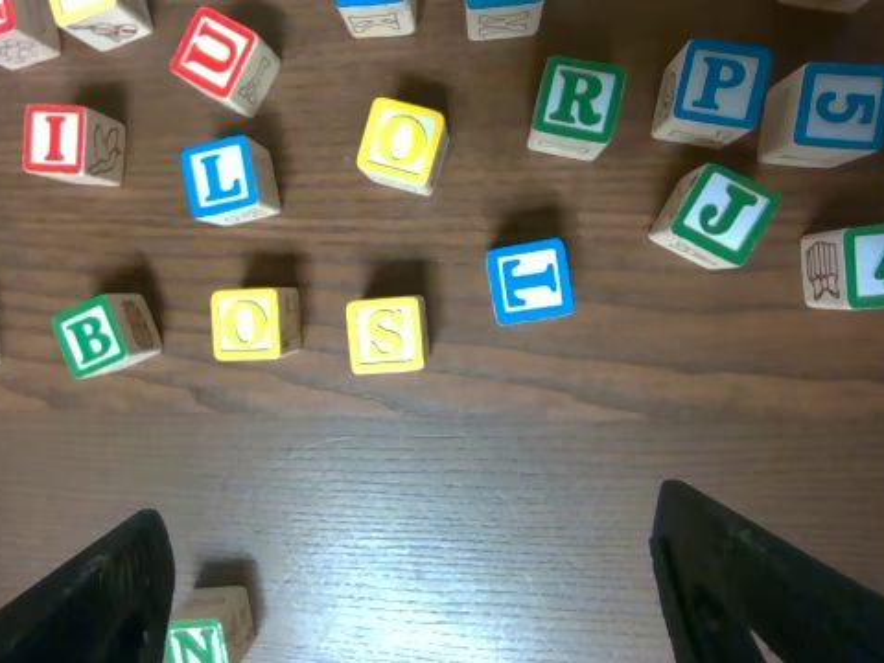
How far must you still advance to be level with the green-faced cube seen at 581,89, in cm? 17 centimeters
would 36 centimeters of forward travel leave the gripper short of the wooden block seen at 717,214 No
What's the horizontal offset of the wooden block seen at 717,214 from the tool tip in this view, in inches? Right 5 inches
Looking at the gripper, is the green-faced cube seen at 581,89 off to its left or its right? Right
